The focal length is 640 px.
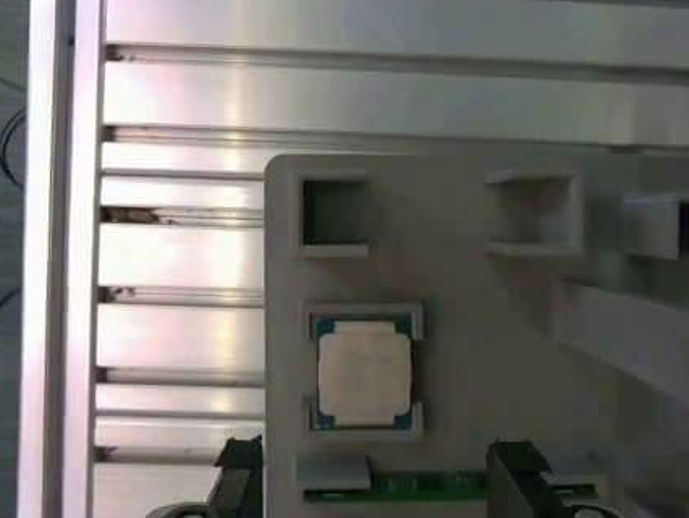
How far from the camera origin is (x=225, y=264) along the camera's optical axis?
1.034 feet

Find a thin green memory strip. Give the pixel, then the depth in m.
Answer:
(445,484), 0.310 m

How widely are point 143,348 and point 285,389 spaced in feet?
0.240

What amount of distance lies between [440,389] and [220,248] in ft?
0.419

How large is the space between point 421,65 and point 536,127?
65 mm

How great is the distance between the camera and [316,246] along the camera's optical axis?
0.892 feet

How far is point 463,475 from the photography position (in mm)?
318

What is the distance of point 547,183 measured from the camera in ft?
0.978

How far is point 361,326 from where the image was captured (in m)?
0.299

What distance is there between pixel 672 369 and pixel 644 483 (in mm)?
151

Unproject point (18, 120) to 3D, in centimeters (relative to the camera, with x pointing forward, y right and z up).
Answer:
(109.7, -57.2, 24.2)

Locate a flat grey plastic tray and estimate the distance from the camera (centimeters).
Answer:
(486, 373), 31.8 centimeters

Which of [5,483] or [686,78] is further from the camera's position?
[5,483]

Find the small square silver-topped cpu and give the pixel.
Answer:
(364, 373)

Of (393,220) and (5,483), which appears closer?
(393,220)

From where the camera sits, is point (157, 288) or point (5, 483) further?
point (5, 483)

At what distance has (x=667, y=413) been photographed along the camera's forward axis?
1.066 ft

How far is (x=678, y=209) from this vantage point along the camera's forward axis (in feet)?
0.906

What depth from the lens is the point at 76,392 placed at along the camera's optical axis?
0.316m

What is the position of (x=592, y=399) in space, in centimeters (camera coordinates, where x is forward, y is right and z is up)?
(32.2, 12.3, -6.9)
